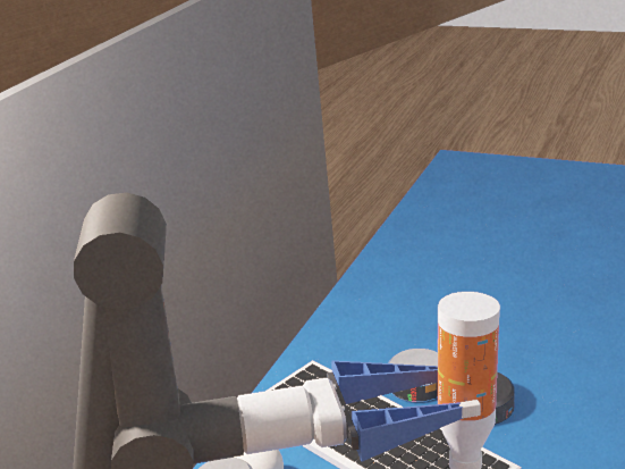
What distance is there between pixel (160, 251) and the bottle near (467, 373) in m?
0.28 m
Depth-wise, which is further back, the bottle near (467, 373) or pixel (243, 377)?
pixel (243, 377)
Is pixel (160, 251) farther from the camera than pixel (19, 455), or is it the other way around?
pixel (19, 455)
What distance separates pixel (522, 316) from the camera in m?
1.41 m
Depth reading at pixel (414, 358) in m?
1.28 m
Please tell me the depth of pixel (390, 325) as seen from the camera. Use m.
1.42 m
